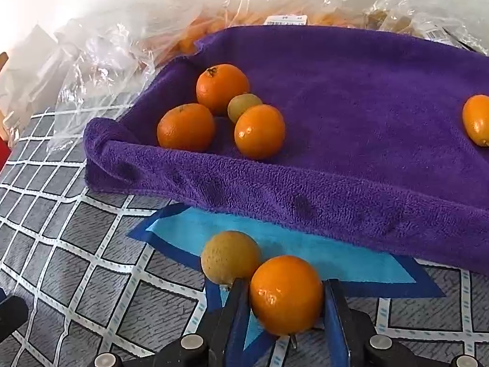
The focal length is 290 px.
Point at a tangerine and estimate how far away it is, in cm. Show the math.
Pixel: (286, 287)
Edge pixels: (286, 255), (286, 335)
Size in pixels = 335 - 255 = 80 px
Physical size ≈ 3.2 cm
Depth = focal length · physical size / size in pixels = 290 · 3.2 / 80 = 11.6 cm
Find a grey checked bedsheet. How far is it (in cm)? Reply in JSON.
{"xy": [51, 240], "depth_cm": 16.5}
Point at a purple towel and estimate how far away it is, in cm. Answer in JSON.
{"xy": [378, 166], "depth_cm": 16.7}
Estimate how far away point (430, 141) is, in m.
0.175
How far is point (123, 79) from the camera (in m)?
0.262
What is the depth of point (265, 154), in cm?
17.0
